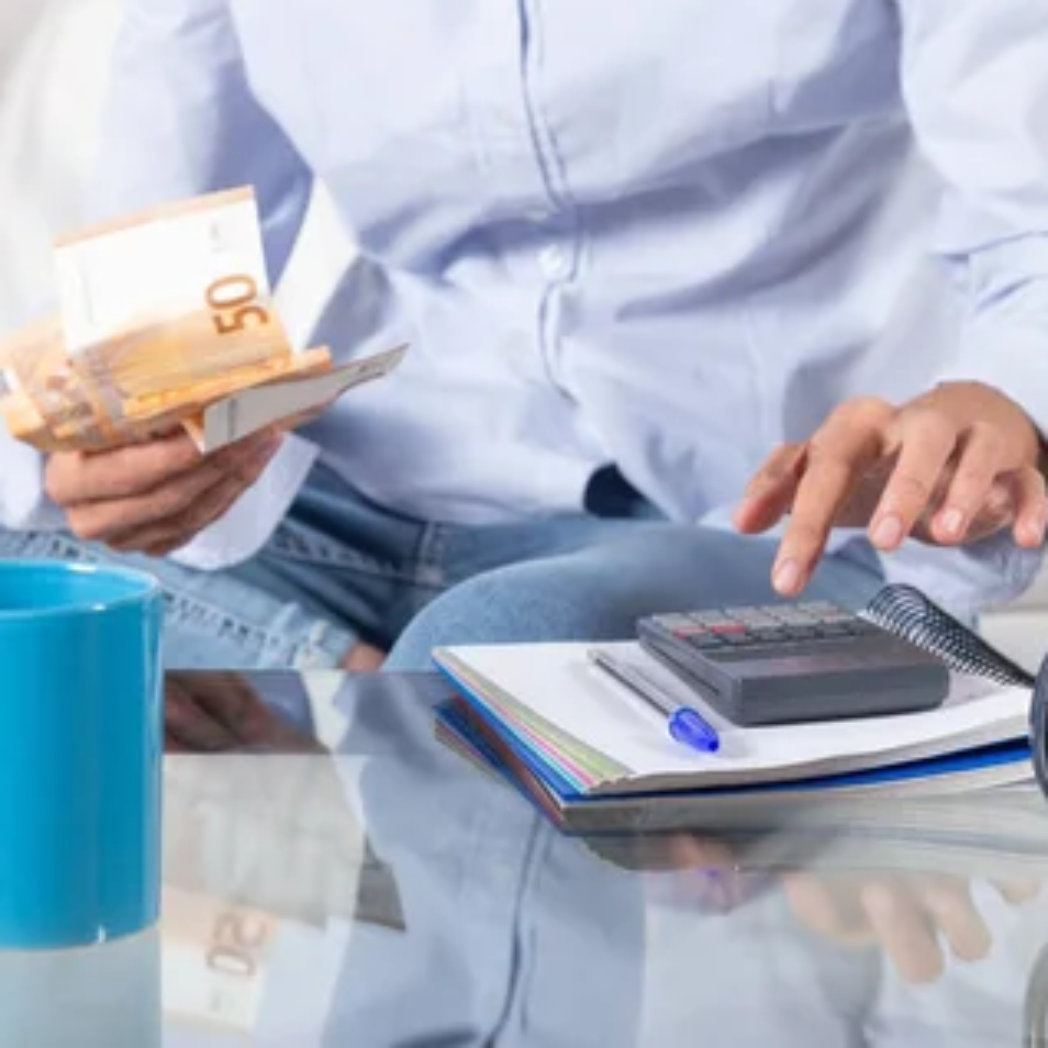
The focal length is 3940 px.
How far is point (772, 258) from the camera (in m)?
1.919
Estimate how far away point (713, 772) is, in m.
1.263
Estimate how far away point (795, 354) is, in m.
1.929
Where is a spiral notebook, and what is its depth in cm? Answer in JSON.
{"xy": [838, 759], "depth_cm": 127.7}
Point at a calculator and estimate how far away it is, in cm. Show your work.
Location: (795, 664)
Edge pixels: (637, 637), (947, 683)
Span in the image = √((947 - 637)² + (683 - 637)²) = 313 px
Actual span ≈ 10.5 cm
Depth = focal length · actual span / span in the image = 3940 · 10.5 / 313 = 132.2 cm
